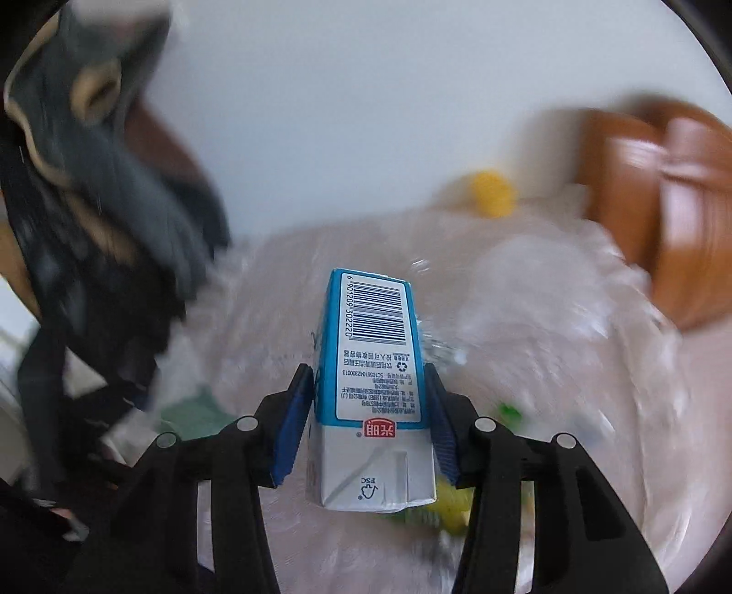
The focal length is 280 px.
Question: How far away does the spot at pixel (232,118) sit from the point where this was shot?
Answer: 38.4cm

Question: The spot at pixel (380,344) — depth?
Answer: 11.6cm

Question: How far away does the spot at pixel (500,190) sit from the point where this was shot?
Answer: 39.0cm

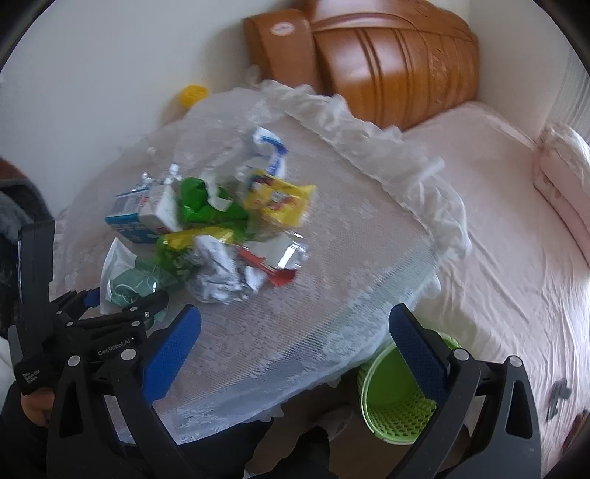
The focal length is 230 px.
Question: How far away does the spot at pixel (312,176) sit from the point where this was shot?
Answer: 27.5cm

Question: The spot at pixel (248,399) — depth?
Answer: 20.4cm

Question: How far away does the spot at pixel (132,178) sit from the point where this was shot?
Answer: 35.0cm

